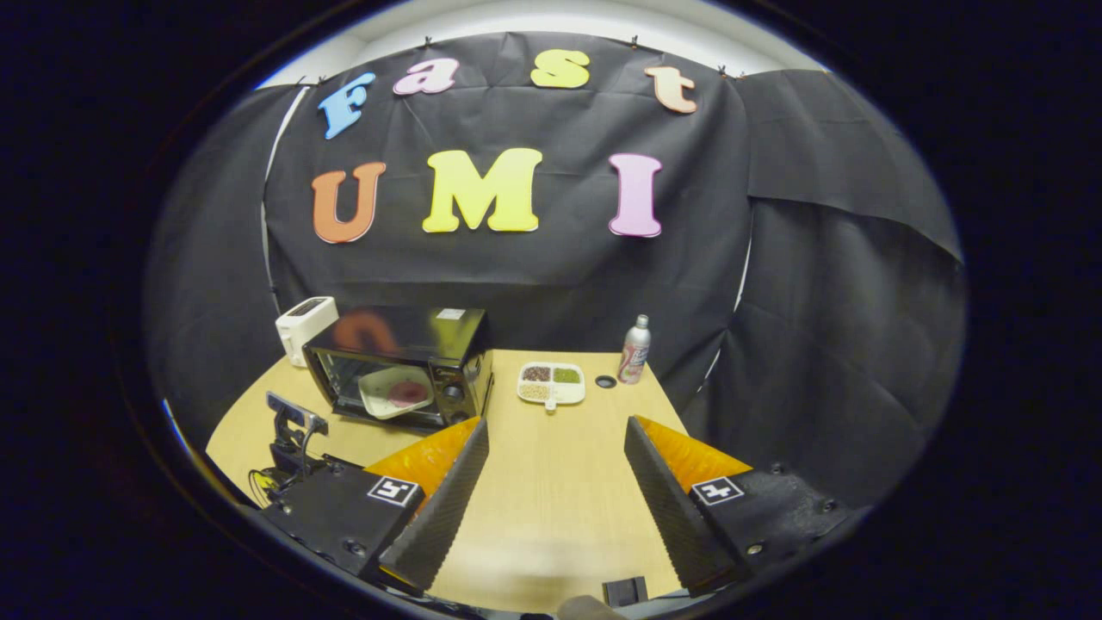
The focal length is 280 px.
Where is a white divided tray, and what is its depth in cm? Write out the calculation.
Location: (564, 393)
Opposite edges: (517, 386), (584, 386)
Size in pixels = 584 - 517 = 67 px
True size ~ 15.7 cm
Distance from the camera = focal length * true size / size in pixels = 280 * 15.7 / 67 = 65.6 cm
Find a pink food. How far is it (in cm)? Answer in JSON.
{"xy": [407, 393], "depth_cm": 46.9}
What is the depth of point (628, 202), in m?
0.699
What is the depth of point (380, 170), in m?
0.573
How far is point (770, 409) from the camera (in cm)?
61.1
